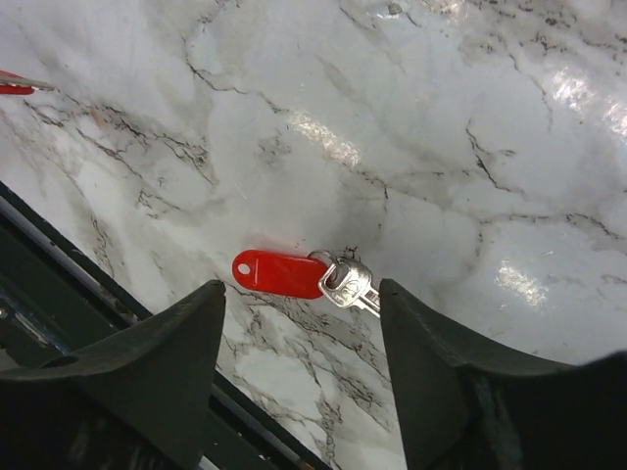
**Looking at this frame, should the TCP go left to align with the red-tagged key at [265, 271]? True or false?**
true

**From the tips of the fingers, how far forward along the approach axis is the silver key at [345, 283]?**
around 17 millimeters

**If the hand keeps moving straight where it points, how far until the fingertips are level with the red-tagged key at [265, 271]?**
around 27 millimeters

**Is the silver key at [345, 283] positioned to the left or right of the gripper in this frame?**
right

